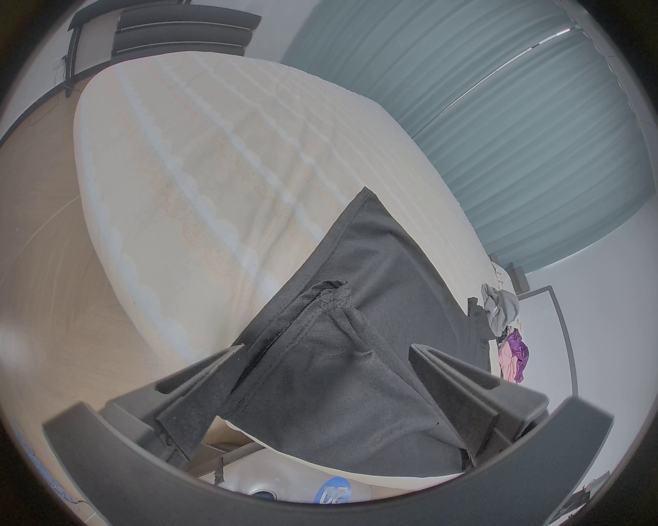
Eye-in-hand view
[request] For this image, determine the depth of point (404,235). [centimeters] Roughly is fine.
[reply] 27
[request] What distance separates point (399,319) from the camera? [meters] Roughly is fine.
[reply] 0.20
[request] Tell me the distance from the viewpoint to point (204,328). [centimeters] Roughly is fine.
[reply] 10
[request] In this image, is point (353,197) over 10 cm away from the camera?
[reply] yes
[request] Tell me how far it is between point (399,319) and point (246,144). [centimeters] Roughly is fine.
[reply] 27
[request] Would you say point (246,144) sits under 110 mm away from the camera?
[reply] no
